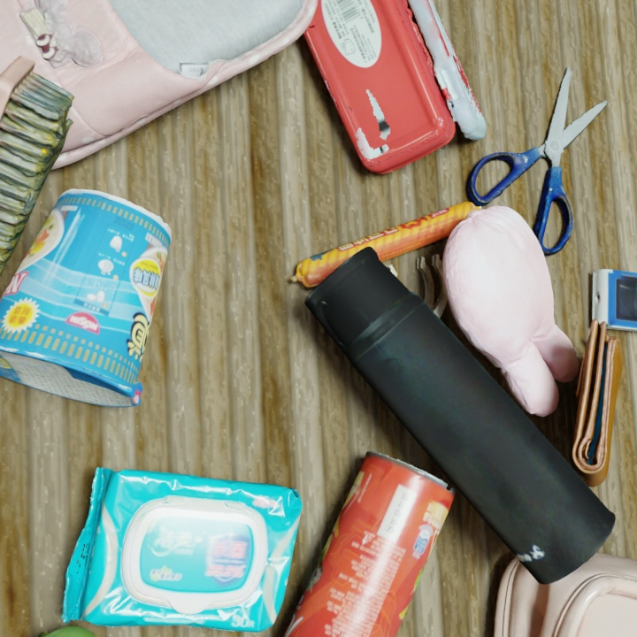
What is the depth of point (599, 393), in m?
0.583
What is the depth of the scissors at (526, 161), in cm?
67.0
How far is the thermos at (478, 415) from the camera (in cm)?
55.0
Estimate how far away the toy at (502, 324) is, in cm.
60.5
